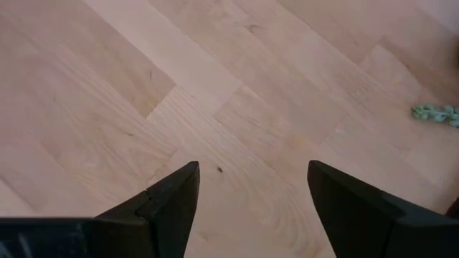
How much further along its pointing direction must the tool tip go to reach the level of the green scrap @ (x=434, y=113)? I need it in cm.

12.5 cm

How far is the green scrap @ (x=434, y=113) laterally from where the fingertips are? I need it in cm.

right: 19.2 cm

